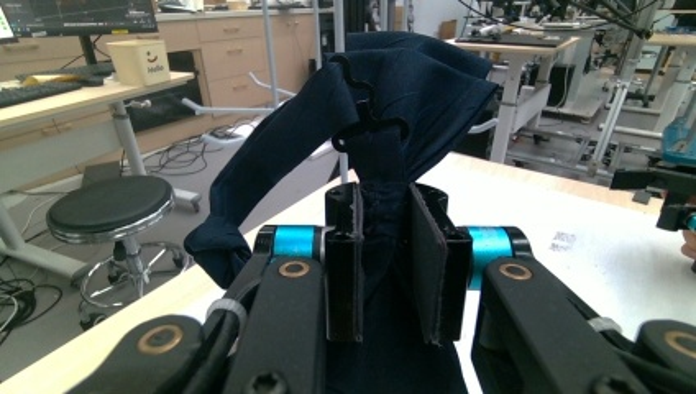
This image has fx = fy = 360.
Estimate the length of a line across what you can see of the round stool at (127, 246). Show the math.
Actual size: about 34.6 cm
Edge pixels: (98, 183), (145, 284)
Size in pixels = sqrt((145 - 98)^2 + (284 - 183)^2) = 111 px
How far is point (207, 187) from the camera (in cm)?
198.6
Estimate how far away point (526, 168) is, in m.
2.214
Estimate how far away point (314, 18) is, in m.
3.212
